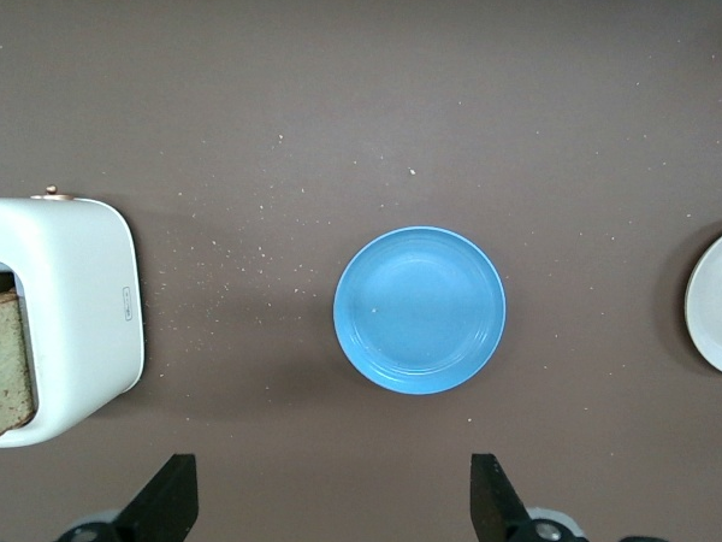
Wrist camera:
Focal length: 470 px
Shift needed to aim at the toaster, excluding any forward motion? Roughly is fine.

Left by 26cm, up by 8cm.

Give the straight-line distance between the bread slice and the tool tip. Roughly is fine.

Around 36cm.

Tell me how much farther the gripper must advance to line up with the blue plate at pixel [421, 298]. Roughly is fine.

Around 39cm.

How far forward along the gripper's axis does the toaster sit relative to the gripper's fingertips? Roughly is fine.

Around 26cm.

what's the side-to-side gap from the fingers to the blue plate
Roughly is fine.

Right by 8cm.

